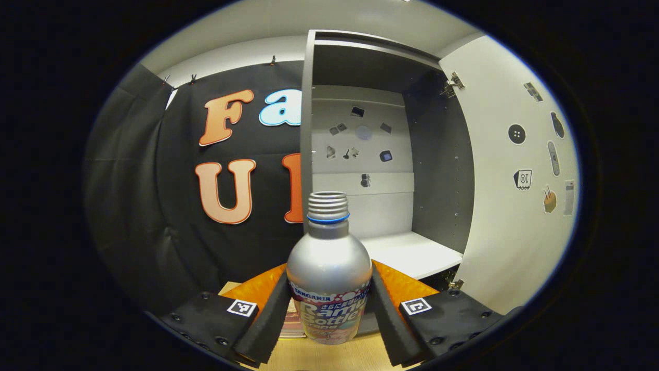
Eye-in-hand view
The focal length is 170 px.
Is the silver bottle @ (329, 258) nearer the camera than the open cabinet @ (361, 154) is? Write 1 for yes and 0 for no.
1
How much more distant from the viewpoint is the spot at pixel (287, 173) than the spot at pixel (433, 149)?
It's 8.9 in deeper.
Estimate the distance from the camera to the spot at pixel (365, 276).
Roughly 3.7 in from the viewpoint.
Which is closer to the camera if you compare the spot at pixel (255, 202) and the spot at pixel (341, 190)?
The spot at pixel (341, 190) is nearer.
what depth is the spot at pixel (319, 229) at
The camera is 3.8 in from the spot at pixel (319, 229).
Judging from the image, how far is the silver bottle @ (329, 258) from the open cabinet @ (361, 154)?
Approximately 19.2 in.
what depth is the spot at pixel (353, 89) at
It's roughly 21.1 in from the lens.
